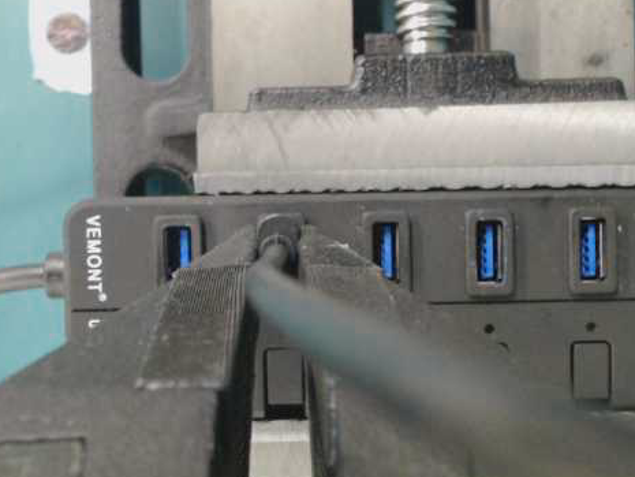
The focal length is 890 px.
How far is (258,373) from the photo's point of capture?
0.185 metres

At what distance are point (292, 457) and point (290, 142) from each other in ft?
0.218

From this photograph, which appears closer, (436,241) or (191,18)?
(436,241)

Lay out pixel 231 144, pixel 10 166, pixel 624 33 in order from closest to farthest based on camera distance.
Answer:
pixel 231 144 < pixel 624 33 < pixel 10 166

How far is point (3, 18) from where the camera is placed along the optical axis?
0.765 ft

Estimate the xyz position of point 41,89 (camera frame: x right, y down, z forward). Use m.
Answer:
(-0.074, -0.040, 0.233)

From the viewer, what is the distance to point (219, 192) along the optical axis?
179 mm

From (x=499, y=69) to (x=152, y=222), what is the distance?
80 millimetres

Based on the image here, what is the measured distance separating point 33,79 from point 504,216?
13.2 cm

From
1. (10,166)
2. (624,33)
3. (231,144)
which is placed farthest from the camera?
(10,166)

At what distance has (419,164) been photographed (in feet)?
0.593

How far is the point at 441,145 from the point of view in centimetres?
18.1

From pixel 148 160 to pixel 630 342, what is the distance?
123mm

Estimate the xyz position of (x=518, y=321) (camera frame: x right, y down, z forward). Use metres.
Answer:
(0.041, 0.017, 0.180)

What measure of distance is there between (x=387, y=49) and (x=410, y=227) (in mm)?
47

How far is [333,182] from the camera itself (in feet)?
0.591

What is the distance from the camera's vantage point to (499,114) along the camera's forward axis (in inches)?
7.14

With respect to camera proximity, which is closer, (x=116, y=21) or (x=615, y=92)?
(x=615, y=92)

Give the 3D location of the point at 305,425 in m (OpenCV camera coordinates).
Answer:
(-0.002, 0.040, 0.186)

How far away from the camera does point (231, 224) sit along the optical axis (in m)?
0.177

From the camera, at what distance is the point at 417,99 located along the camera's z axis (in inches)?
7.25

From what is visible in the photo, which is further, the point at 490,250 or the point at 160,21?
the point at 160,21

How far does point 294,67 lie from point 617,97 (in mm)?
72
